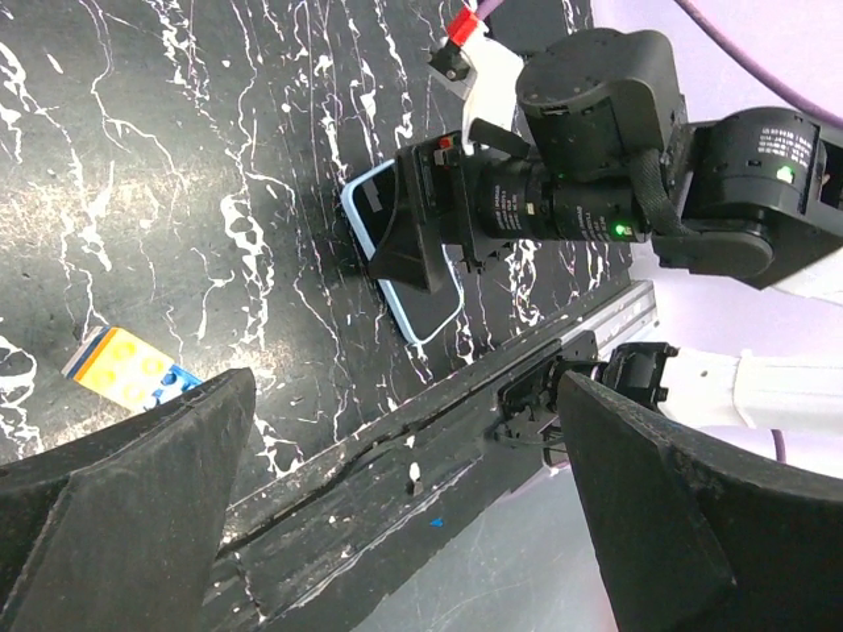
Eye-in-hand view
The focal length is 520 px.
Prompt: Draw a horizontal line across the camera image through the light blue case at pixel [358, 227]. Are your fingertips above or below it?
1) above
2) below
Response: 2

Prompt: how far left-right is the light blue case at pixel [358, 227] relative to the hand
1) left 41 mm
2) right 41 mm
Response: 1

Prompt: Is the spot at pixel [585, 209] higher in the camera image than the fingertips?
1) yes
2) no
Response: 1

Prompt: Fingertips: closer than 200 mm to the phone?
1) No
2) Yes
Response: 1

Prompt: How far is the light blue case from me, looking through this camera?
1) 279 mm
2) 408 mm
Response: 2

